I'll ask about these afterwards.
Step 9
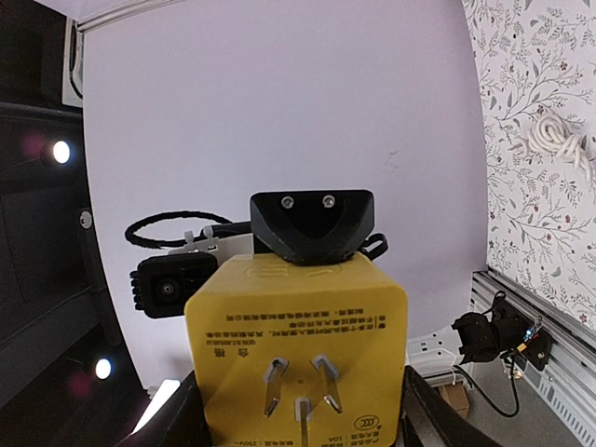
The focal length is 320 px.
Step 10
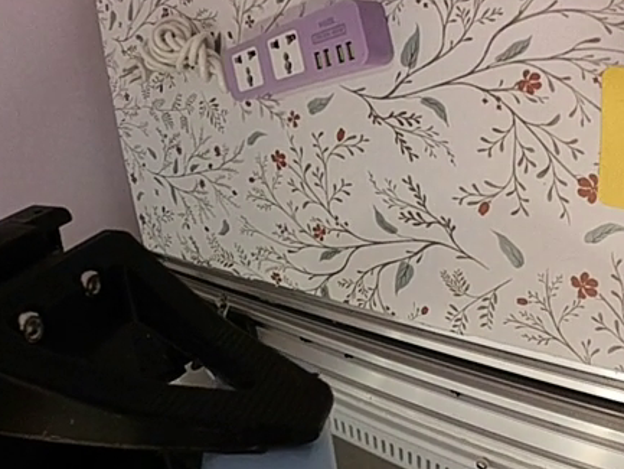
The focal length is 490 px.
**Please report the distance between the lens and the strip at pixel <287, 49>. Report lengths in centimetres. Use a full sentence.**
The range from the camera to the strip at pixel <287, 49> is 36.4 centimetres.

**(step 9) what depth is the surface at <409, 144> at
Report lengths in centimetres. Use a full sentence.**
From the lens, the surface at <409, 144> is about 64.6 centimetres away.

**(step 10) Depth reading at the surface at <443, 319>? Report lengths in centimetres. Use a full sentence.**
The surface at <443, 319> lies at roughly 37.6 centimetres from the camera.

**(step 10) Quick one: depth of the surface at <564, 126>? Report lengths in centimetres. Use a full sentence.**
The surface at <564, 126> lies at roughly 26.7 centimetres from the camera.

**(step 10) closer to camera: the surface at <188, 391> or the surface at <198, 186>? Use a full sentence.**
Comparing the surface at <188, 391> and the surface at <198, 186>, the smaller distance from the camera belongs to the surface at <188, 391>.

